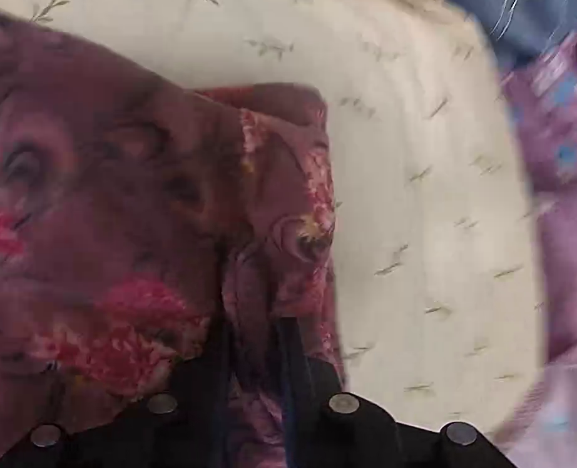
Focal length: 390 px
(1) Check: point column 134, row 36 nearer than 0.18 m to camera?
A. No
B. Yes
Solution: B.
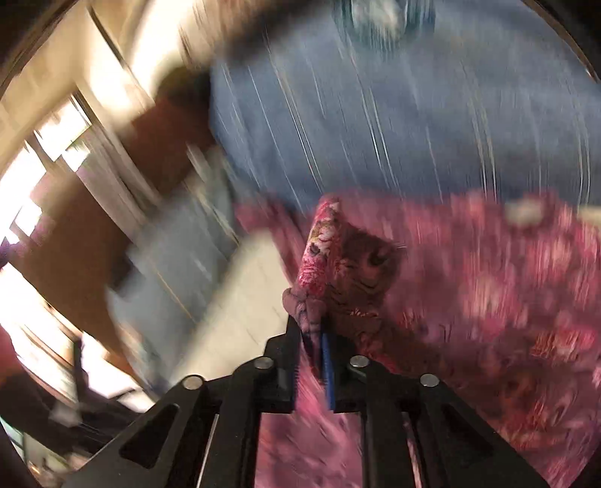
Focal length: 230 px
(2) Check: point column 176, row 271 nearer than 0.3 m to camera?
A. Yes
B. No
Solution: B.
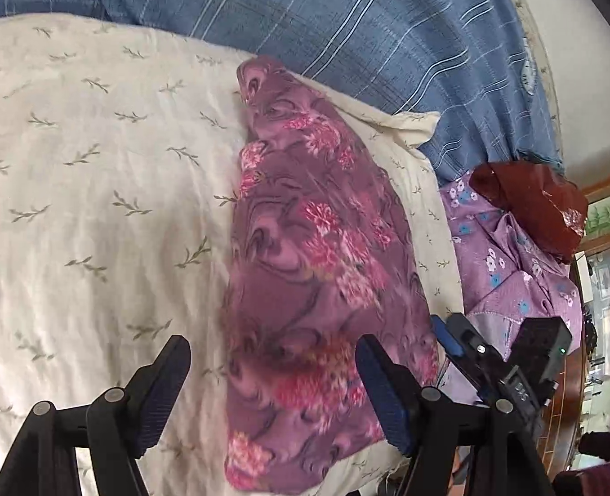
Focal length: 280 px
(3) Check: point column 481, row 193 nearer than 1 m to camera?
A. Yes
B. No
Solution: A.
